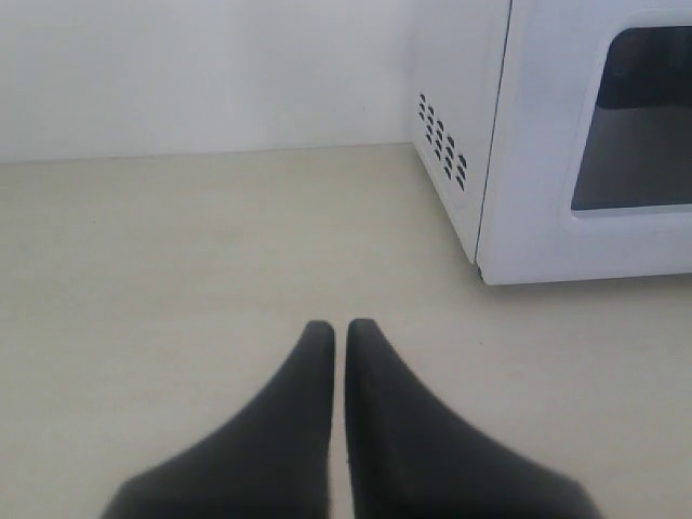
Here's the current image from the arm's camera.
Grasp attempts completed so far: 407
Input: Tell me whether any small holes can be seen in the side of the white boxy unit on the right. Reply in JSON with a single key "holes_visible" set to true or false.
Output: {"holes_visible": true}
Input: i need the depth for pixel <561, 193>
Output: About 0.262 m.
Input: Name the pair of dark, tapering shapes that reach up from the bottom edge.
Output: Gripper fingers
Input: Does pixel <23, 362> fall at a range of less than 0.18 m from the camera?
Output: No
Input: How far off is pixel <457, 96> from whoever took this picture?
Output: 0.334 m or so.
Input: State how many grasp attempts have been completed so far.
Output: 407 grasp attempts
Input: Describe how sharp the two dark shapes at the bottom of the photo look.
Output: Blurry, out of focus
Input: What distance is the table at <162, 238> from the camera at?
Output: I'd estimate 0.371 m.
